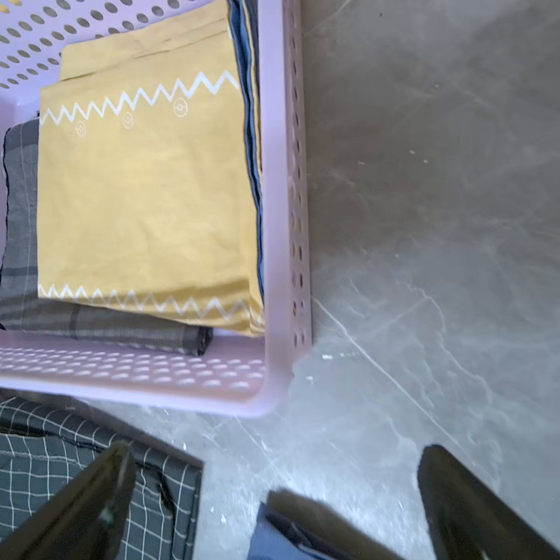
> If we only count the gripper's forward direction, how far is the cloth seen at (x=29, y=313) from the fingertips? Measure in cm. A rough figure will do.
Looks like 18 cm.
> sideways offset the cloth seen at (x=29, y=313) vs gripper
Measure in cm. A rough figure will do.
Best guess: 22 cm left.
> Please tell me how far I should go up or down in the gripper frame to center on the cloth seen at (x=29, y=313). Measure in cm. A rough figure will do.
The gripper's vertical error to the cloth seen at (x=29, y=313), expressed in its own frame, is 6 cm down.
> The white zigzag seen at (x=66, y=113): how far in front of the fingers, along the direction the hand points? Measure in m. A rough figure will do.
I'd say 0.23 m.
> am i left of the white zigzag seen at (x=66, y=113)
nope
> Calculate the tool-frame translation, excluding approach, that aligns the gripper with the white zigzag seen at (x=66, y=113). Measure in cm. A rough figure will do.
The gripper should go 17 cm left and 9 cm up.
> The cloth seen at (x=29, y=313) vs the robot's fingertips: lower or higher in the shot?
In the shot, the cloth seen at (x=29, y=313) appears higher than the robot's fingertips.
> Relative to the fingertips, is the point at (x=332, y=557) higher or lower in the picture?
In the picture, the point at (x=332, y=557) appears lower than the fingertips.
